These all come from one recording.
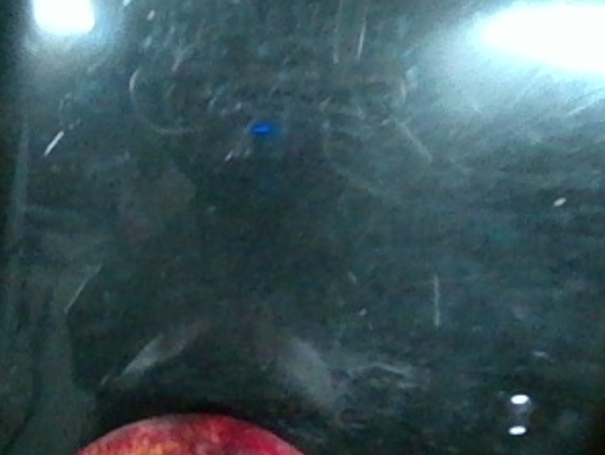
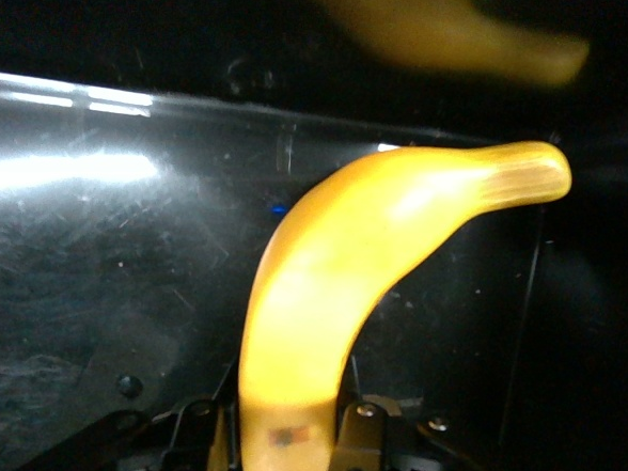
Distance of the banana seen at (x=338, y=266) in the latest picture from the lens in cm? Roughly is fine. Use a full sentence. The banana seen at (x=338, y=266) in the latest picture has a depth from the camera of 12cm.
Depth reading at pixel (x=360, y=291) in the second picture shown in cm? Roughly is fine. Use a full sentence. Pixel (x=360, y=291) in the second picture shown is at a depth of 12cm.
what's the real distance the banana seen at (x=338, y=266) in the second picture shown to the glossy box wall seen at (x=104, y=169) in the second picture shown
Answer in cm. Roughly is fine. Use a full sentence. The banana seen at (x=338, y=266) in the second picture shown and the glossy box wall seen at (x=104, y=169) in the second picture shown sit about 9cm from each other.
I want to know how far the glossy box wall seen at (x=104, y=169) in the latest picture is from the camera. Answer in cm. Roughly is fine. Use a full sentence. Judging by eye, the glossy box wall seen at (x=104, y=169) in the latest picture is 15cm from the camera.
